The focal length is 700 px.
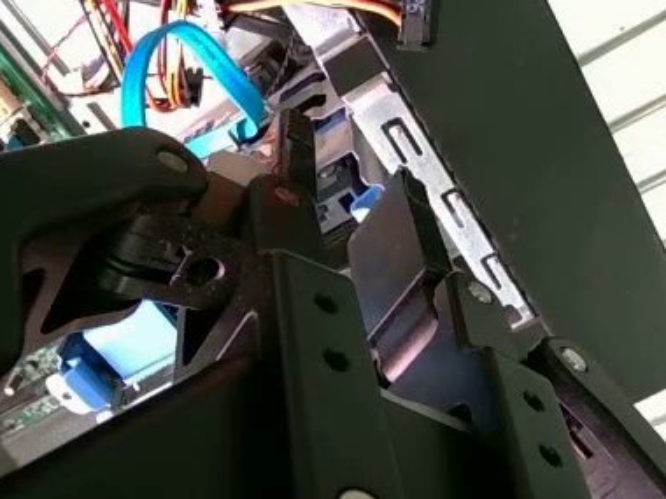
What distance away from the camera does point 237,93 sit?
21.8 centimetres

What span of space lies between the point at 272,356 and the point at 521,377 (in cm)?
3.8

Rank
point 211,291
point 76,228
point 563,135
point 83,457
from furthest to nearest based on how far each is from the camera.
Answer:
point 563,135 > point 211,291 > point 76,228 > point 83,457

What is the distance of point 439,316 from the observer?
119 millimetres

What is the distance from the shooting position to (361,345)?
0.289 feet

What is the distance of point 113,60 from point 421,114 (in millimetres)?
136

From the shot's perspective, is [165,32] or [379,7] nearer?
[379,7]

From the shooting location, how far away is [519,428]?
89 mm

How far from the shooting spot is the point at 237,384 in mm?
82

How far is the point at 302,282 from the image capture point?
3.67 inches

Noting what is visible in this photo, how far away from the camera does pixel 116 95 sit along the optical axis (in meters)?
0.32

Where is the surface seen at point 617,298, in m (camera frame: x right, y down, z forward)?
(0.074, 0.013, 0.185)

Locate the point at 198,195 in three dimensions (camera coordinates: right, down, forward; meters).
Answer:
(-0.022, -0.009, 0.110)

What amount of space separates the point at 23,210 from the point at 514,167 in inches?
4.58

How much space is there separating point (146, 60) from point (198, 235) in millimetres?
89

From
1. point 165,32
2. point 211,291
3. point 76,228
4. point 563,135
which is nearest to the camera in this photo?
point 76,228

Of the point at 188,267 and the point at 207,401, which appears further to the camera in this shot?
the point at 188,267

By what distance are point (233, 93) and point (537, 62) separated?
10.1 cm

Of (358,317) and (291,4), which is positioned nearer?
(358,317)

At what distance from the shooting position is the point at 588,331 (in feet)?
0.62

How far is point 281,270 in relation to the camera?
0.09 metres

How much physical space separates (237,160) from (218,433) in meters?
0.06

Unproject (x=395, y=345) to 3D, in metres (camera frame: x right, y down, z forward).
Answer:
(0.011, 0.017, 0.126)
